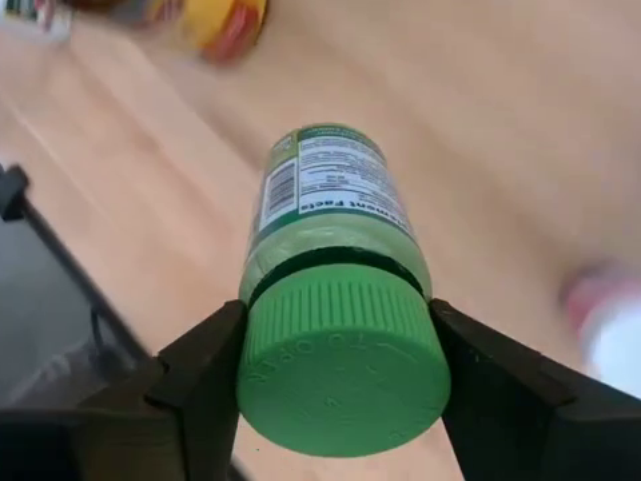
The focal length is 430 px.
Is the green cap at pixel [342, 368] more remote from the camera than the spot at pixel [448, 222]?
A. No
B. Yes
A. No

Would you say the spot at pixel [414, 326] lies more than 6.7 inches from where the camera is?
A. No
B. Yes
A. No

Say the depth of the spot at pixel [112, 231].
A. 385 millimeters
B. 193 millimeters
A. 385 millimeters

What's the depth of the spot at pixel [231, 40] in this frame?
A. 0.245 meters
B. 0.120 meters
A. 0.245 meters

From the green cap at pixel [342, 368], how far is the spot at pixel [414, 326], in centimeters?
1.6 centimeters

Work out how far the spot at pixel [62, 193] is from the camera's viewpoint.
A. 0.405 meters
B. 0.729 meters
A. 0.405 meters

